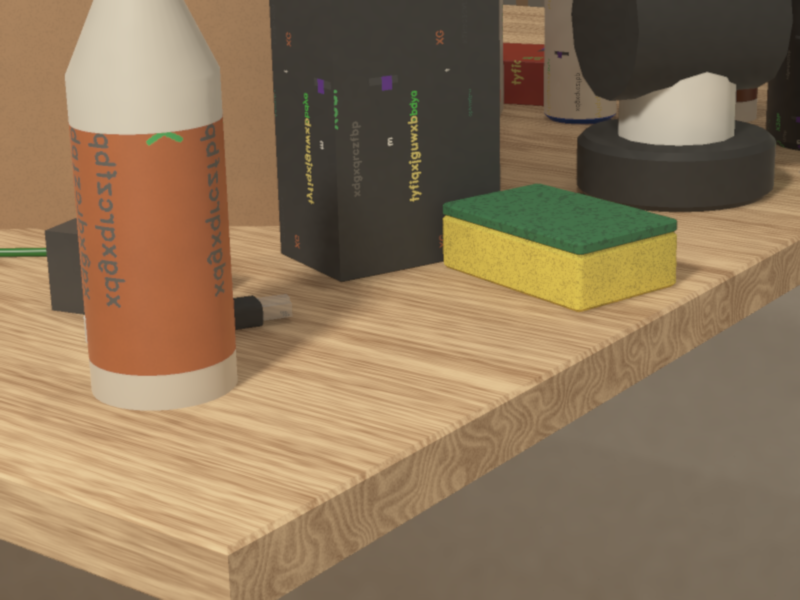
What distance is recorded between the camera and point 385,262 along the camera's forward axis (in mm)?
837

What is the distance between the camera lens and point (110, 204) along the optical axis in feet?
2.098

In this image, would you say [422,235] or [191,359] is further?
[422,235]

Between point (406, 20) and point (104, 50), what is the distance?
22.0 centimetres

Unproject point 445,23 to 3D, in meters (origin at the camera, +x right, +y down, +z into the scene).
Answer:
(0.023, -0.139, 0.820)

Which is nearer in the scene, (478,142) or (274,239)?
(478,142)

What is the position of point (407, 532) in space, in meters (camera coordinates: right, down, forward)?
(0.010, 0.310, 2.179)

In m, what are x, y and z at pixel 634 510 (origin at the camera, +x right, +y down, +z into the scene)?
(0.320, 0.287, 2.228)

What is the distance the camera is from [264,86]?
35.84 inches

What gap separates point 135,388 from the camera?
2.170 feet

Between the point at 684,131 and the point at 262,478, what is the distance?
44.5 centimetres

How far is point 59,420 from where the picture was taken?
655 mm

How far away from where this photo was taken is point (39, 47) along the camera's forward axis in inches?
35.79

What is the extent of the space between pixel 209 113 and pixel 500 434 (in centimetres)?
17.5

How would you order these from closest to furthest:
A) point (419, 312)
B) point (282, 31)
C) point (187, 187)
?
1. point (187, 187)
2. point (419, 312)
3. point (282, 31)

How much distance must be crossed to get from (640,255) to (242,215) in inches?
10.04

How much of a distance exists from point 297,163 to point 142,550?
1.044ft

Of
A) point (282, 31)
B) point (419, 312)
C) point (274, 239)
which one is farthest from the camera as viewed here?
point (274, 239)

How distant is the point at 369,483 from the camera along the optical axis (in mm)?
600

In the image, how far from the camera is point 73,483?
0.596m

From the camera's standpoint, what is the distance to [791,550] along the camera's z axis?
6.901ft

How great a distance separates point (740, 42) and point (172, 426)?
450 millimetres
